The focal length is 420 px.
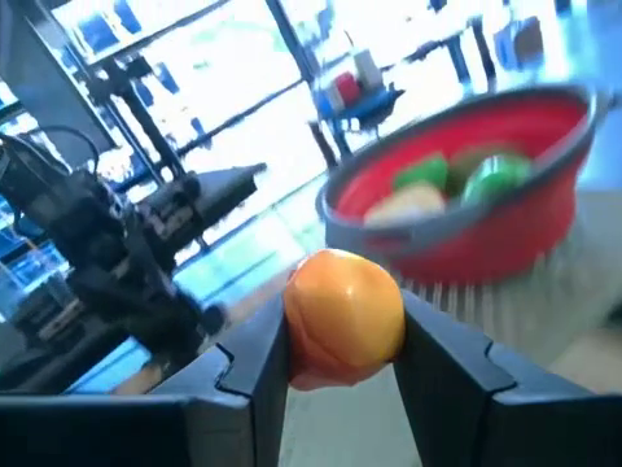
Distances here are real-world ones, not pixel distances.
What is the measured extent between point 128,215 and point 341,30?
3.567 m

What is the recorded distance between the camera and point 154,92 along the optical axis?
3.294 m

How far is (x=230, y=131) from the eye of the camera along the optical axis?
355.6 cm

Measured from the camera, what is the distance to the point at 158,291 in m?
0.374

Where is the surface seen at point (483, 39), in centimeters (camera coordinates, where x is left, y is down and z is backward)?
(-110.7, -124.1, -268.0)

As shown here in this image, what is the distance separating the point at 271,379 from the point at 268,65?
3762 mm

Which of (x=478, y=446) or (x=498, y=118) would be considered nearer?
(x=478, y=446)

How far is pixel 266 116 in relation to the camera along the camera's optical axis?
361.8 cm

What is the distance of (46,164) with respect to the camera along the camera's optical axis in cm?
37.9

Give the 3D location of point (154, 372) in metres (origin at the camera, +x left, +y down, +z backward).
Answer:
(0.258, 0.230, -0.685)

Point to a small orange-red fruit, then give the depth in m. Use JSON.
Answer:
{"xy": [344, 311], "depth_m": 0.087}

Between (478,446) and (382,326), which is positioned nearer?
(478,446)

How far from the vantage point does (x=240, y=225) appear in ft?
12.617

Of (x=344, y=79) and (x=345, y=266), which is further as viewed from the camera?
(x=344, y=79)

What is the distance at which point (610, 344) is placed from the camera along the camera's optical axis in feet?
1.208

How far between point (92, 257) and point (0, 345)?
81.8 centimetres

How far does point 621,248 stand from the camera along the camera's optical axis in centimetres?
25.1

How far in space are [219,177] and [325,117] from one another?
4.253 ft
